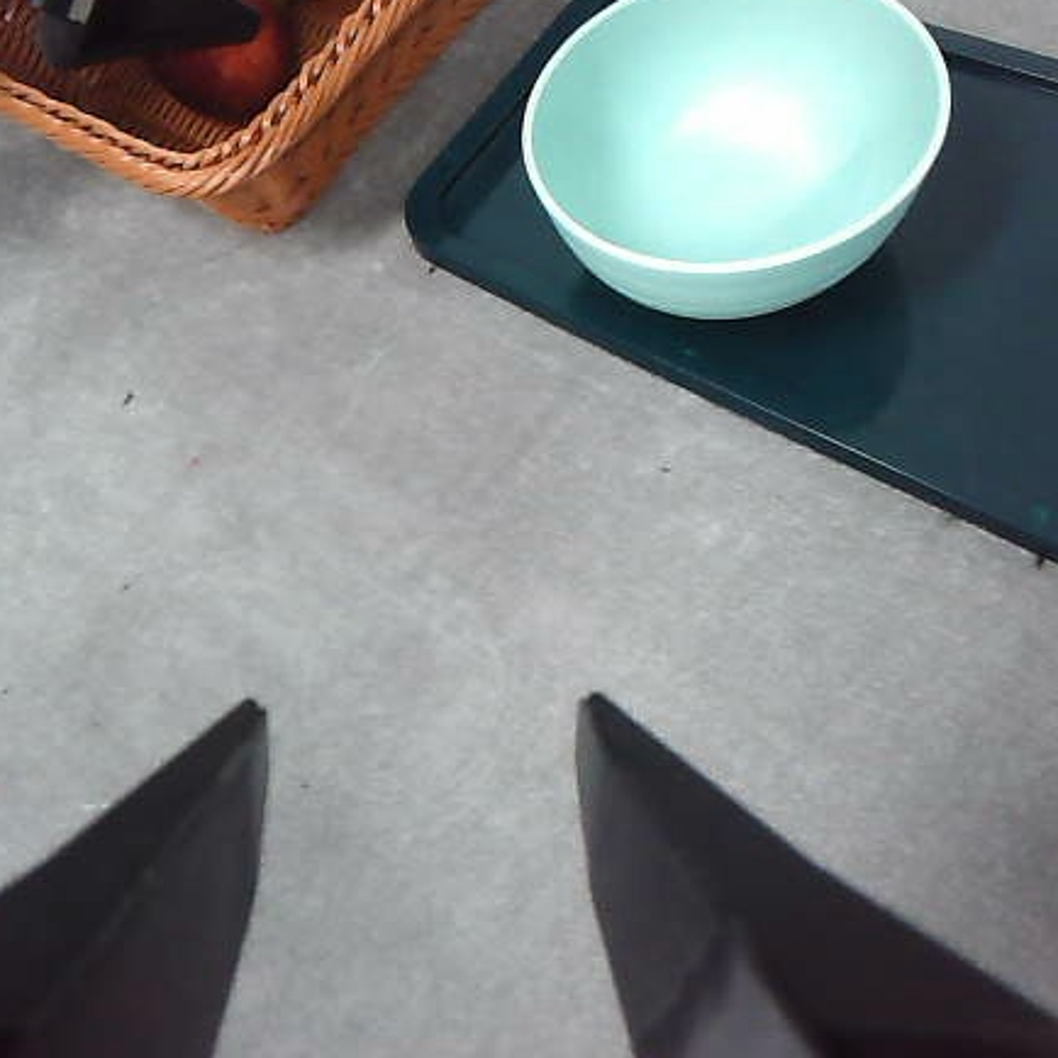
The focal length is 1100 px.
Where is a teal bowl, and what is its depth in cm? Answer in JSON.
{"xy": [730, 137], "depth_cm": 37.4}
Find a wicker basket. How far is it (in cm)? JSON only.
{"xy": [366, 35], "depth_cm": 37.7}
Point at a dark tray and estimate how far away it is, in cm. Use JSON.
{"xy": [990, 369], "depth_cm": 32.5}
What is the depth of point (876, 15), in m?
0.328
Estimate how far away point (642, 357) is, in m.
0.356
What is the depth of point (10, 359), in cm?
43.2
